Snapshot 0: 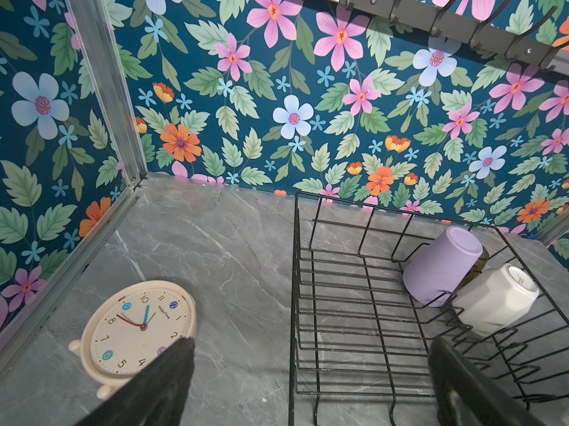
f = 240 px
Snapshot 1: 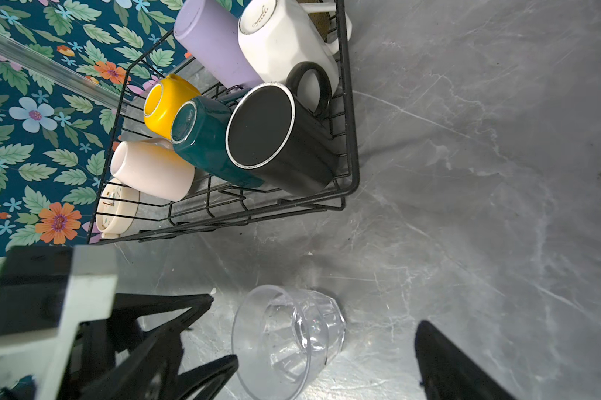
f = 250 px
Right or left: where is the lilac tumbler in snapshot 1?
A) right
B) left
B) left
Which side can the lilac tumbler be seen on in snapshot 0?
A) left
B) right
B) right
